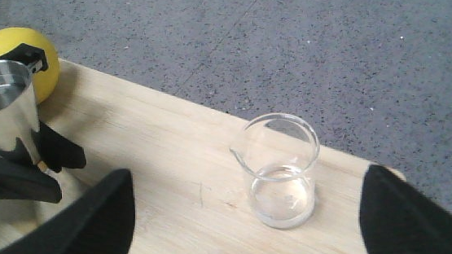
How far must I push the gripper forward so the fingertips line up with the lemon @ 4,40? 0.228 m
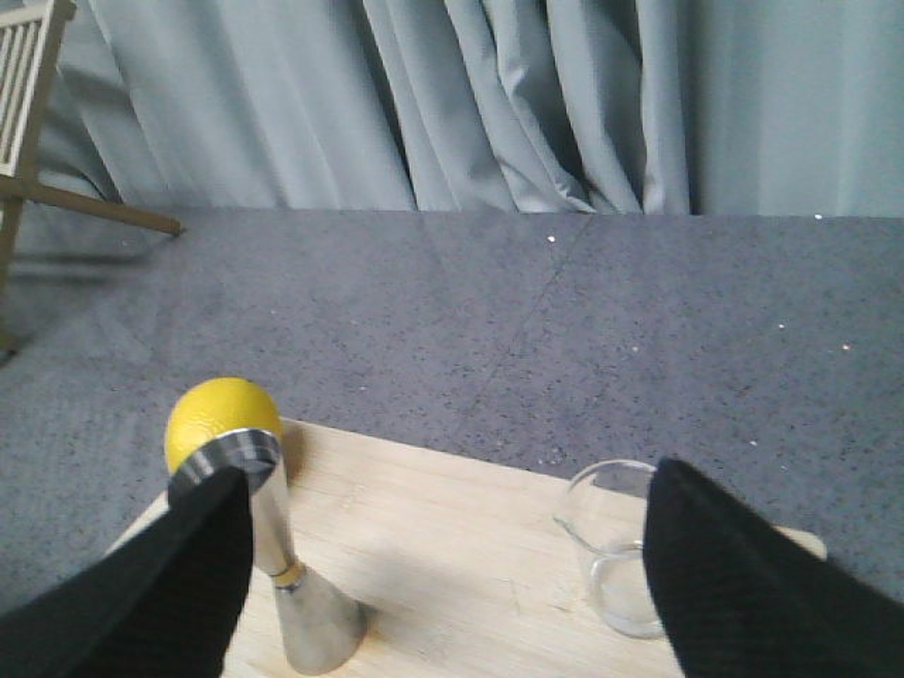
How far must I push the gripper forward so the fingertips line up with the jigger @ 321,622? 0.151 m
